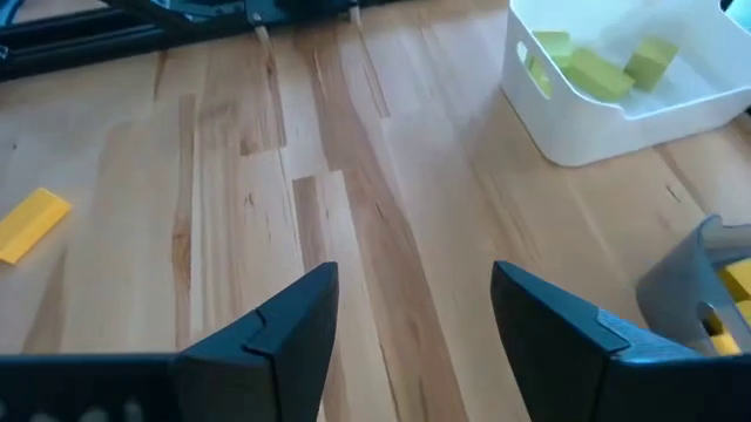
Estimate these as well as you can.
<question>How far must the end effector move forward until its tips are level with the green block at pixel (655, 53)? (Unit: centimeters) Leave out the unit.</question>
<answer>28.5</answer>
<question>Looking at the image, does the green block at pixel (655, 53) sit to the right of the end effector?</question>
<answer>yes</answer>
